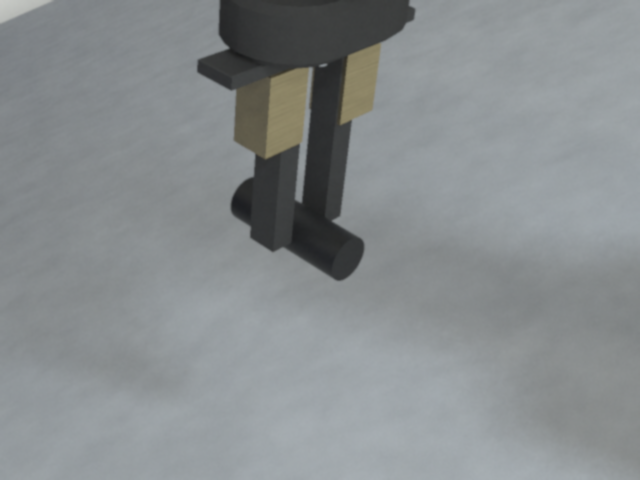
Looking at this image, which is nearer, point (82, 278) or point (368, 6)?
point (368, 6)

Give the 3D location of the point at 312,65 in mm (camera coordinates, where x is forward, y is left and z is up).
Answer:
(389, 3, 64)

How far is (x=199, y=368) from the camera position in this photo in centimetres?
79.3

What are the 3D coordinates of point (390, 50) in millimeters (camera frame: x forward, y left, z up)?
(1403, -94, 252)

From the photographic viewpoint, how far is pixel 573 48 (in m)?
1.103

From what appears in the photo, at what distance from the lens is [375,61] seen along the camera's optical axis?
0.443m

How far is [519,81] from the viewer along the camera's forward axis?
3.541ft

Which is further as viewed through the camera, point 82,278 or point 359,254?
point 82,278

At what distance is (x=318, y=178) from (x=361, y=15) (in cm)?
9.4

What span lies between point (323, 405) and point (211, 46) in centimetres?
139.0

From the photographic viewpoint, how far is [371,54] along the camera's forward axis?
1.440ft

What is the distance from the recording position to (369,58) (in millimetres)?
439

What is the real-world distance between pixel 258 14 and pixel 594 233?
42.0 centimetres

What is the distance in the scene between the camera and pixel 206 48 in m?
1.970

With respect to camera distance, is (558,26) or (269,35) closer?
(269,35)

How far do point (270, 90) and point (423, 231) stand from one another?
18.23 inches

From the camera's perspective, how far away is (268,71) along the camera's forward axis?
393 millimetres

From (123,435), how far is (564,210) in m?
0.360

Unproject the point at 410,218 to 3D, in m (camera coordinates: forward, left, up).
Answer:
(0.882, -0.076, 0.018)

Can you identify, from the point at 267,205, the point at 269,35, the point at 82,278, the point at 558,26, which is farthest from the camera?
the point at 558,26

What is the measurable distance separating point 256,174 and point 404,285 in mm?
352

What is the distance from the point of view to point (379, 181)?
0.988 m

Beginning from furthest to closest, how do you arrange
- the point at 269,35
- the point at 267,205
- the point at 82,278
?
the point at 82,278 → the point at 267,205 → the point at 269,35
